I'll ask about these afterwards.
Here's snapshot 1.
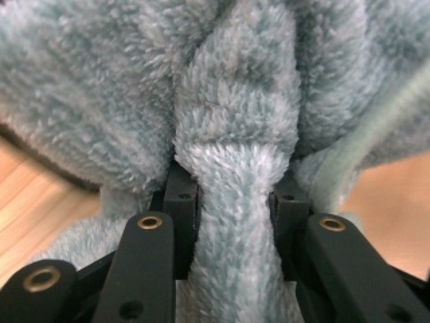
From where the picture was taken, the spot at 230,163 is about 0.079 m away.
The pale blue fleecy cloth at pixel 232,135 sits 0.079 m from the camera.
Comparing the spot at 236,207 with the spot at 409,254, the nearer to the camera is the spot at 236,207.
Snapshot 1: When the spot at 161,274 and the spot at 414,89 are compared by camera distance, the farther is the spot at 414,89.
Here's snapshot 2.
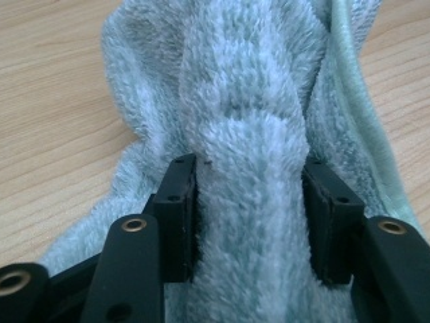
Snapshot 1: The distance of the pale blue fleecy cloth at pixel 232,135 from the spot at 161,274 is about 0.040 m.
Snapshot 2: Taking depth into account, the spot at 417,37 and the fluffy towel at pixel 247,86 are 0.154 m apart.
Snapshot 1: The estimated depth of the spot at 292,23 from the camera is 0.072 m.
